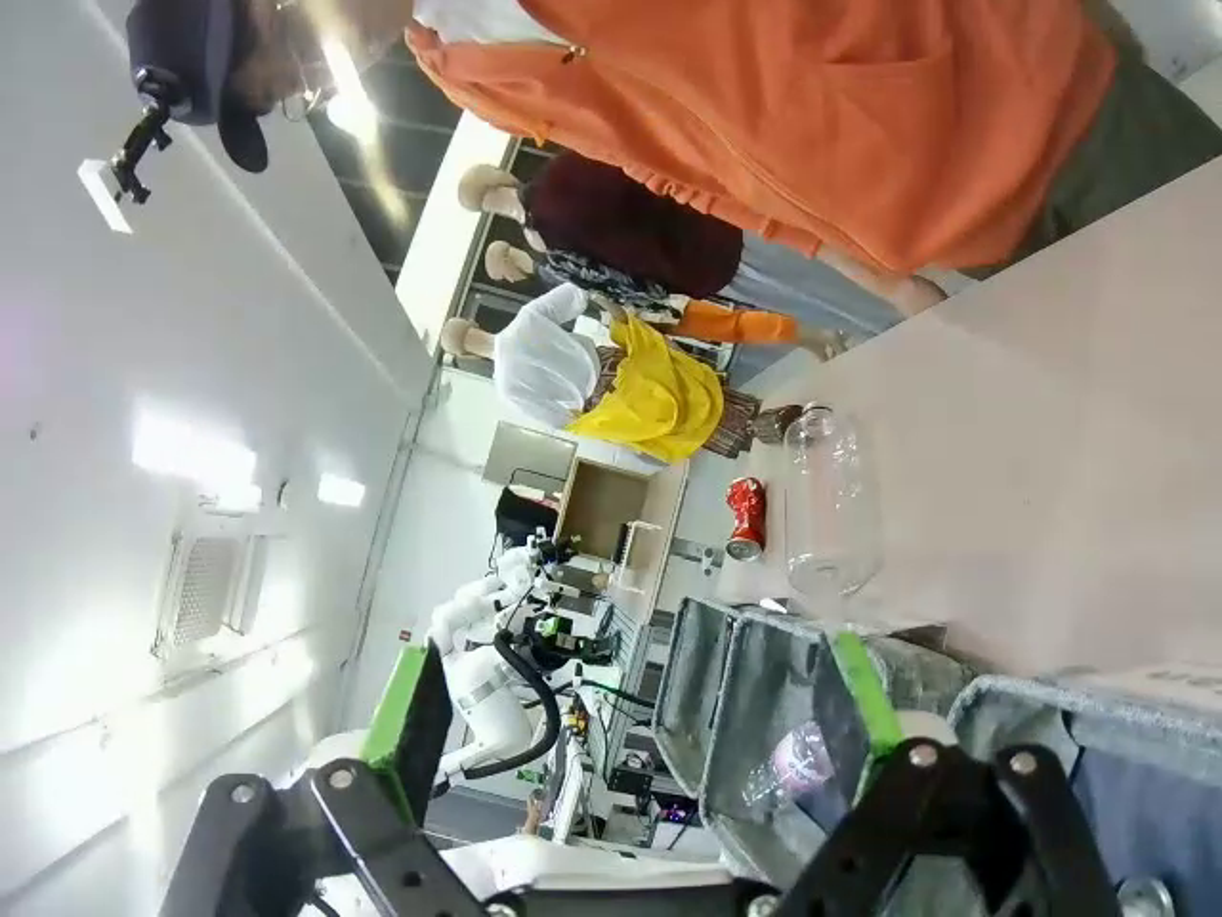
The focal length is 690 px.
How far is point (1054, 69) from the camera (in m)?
0.391
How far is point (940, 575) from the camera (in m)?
0.520
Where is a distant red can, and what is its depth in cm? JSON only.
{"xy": [745, 518], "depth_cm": 99.1}
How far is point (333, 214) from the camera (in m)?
3.146
